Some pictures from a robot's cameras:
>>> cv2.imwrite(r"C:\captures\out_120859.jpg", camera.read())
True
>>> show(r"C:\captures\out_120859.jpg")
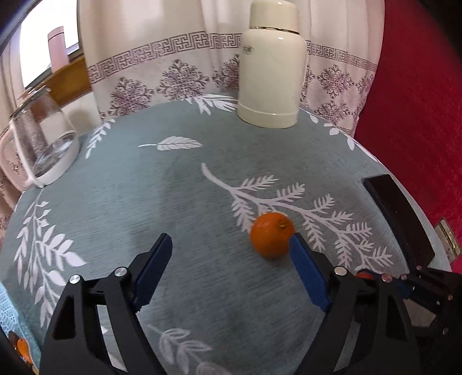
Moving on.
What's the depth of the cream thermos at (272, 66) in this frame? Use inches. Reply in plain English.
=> The cream thermos at (272, 66) has a depth from the camera of 8.9 in.
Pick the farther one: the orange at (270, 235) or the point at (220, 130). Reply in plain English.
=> Of the orange at (270, 235) and the point at (220, 130), the more remote from the camera is the point at (220, 130).
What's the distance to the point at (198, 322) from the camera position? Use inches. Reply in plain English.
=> From the look of it, the point at (198, 322) is 4.4 in from the camera.
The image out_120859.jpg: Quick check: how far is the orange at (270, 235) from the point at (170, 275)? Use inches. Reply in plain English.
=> A straight line from the orange at (270, 235) to the point at (170, 275) would be 3.7 in long.
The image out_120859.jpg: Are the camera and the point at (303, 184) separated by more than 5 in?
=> yes
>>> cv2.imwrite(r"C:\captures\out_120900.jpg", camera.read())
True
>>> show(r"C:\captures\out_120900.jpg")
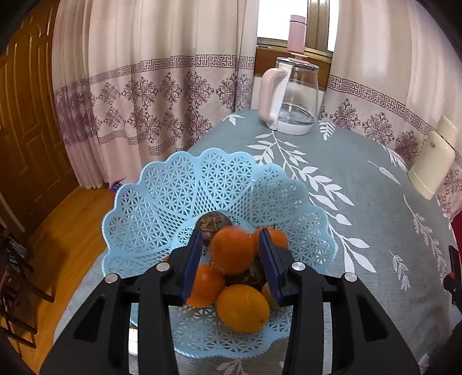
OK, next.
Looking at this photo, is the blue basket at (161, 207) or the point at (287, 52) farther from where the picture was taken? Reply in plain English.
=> Ranking the blue basket at (161, 207) and the point at (287, 52) by depth, the farther comes out as the point at (287, 52).
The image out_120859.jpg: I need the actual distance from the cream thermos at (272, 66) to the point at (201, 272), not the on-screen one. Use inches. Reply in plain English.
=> The actual distance between the cream thermos at (272, 66) and the point at (201, 272) is close to 11.6 in.
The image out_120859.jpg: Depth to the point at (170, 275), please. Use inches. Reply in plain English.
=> The z-distance from the camera to the point at (170, 275) is 5.5 in.
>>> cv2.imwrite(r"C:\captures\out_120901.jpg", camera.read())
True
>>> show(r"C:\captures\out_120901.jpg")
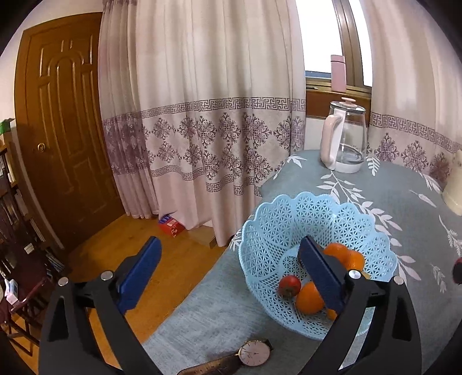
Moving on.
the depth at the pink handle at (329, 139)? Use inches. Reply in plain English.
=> From the lens, the pink handle at (329, 139) is about 14.8 in away.
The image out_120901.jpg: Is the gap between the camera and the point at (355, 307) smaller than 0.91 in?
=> no
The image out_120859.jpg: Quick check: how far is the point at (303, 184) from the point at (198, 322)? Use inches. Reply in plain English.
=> A string stretched from the point at (303, 184) to the point at (198, 322) would measure 7.4 in.
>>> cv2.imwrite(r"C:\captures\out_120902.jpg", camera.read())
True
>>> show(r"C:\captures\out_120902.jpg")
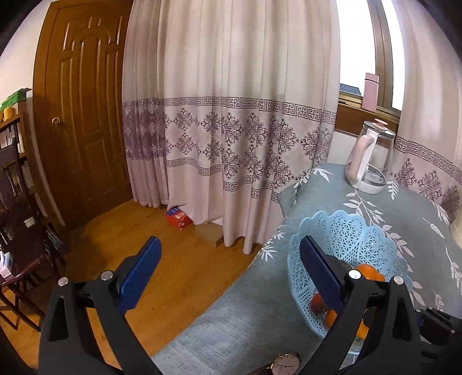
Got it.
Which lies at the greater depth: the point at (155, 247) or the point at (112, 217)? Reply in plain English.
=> Of the point at (155, 247) and the point at (112, 217), the camera is farther from the point at (112, 217).
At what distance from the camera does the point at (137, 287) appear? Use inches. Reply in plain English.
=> The scene depth at the point at (137, 287) is 2.8 in.
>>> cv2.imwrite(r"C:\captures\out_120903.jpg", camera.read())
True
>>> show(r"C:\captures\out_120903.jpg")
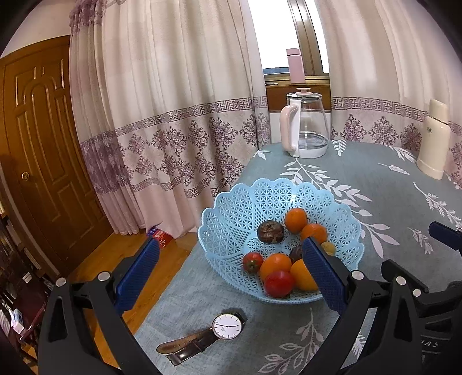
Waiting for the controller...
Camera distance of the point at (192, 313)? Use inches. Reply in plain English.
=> The camera is separated from the point at (192, 313) by 6.9 in.
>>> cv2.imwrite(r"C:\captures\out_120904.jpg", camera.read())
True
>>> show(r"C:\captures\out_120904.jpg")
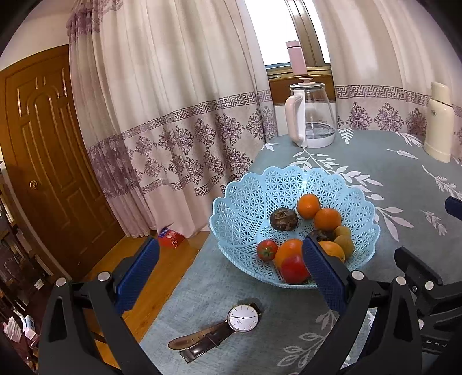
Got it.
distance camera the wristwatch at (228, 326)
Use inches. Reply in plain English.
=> From the viewpoint of this photo, the wristwatch at (228, 326) is 5.5 in away.
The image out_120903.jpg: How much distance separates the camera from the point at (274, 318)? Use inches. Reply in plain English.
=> The z-distance from the camera to the point at (274, 318) is 6.1 in.
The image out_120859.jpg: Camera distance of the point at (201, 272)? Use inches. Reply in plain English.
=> Looking through the camera, the point at (201, 272) is about 5.6 in away.
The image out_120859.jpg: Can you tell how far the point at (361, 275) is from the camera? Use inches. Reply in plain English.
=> The range from the camera to the point at (361, 275) is 4.3 in.
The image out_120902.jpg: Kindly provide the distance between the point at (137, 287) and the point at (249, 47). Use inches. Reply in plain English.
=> As the crow flies, the point at (137, 287) to the point at (249, 47) is 32.2 in.
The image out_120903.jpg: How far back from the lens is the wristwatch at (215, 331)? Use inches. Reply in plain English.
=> The camera sees the wristwatch at (215, 331) at a depth of 5.6 in.
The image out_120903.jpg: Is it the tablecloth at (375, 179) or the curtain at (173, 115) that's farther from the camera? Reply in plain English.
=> Between the tablecloth at (375, 179) and the curtain at (173, 115), the one lying at greater depth is the curtain.
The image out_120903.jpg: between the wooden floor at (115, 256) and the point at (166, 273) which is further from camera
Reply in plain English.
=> Seen from the camera, of the wooden floor at (115, 256) and the point at (166, 273) the further one is the wooden floor at (115, 256).
